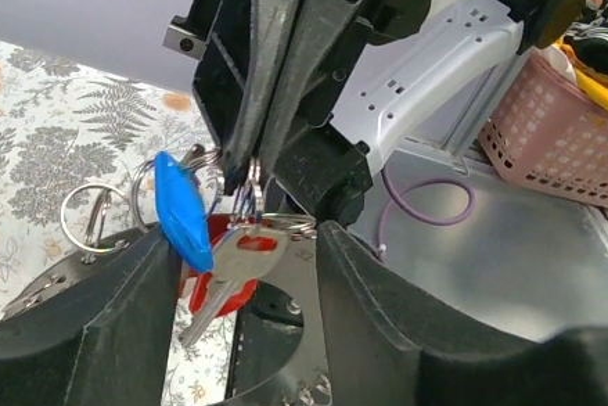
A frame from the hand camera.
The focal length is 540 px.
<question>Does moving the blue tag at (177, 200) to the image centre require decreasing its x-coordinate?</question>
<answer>no</answer>
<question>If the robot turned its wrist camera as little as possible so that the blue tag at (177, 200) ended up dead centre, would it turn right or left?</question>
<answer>left</answer>
